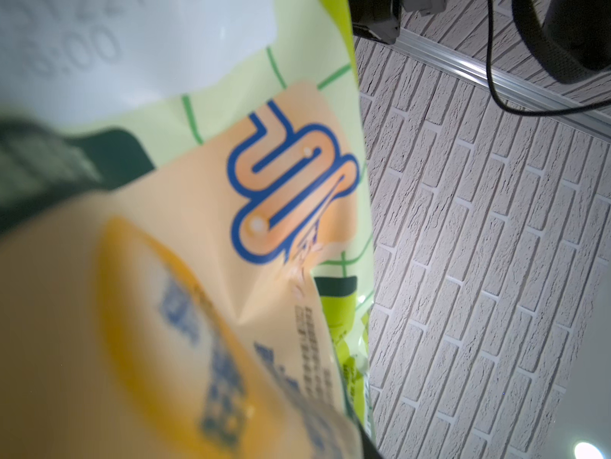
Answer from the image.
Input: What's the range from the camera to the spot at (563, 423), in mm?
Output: 667 mm
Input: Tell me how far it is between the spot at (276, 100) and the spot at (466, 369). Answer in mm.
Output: 773 mm
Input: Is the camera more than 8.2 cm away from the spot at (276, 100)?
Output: no
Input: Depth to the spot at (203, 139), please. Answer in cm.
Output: 5.6 cm
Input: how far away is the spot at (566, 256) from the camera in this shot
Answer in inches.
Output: 26.4 in
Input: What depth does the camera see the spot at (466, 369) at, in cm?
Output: 65.0 cm
